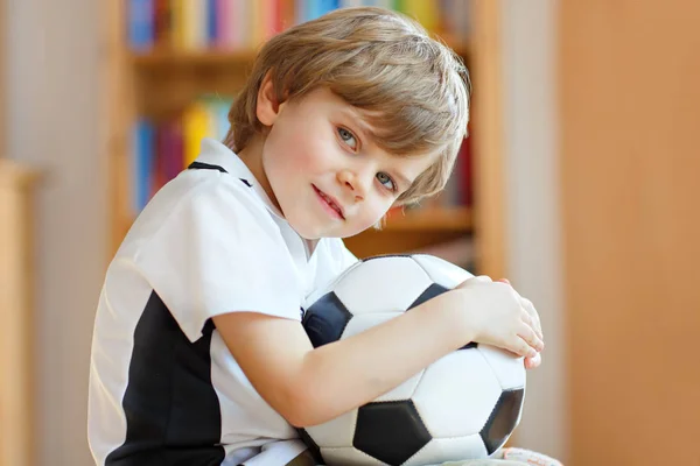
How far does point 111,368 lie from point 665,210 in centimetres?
199

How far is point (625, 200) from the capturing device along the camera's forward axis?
14.4 feet

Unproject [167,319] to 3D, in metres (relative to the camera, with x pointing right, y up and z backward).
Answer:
(-0.21, -0.10, -2.03)

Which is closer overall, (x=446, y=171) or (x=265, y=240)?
(x=265, y=240)

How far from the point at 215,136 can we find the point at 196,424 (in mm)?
3157

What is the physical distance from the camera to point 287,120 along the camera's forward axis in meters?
2.20

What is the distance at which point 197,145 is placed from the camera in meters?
5.24

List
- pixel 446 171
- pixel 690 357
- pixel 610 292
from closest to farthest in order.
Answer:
pixel 446 171, pixel 690 357, pixel 610 292

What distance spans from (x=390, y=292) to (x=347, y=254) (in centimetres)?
66

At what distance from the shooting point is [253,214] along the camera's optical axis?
6.59 ft

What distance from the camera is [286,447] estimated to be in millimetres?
2105

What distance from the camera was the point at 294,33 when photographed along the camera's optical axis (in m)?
2.36

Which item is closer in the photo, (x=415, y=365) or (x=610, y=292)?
(x=415, y=365)

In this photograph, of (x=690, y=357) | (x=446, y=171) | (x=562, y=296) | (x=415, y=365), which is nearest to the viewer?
(x=415, y=365)

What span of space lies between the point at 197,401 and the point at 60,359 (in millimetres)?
3999

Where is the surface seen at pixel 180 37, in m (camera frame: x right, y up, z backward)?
(-0.51, 0.58, -5.21)

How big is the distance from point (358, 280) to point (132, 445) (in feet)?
1.13

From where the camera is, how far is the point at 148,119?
5.64 metres

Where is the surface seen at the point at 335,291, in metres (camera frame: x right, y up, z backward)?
(-0.02, -0.07, -2.18)

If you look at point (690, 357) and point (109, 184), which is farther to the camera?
point (109, 184)

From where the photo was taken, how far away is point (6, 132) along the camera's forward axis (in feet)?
19.7

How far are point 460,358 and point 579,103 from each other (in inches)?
130

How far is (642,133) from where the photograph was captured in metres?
4.12
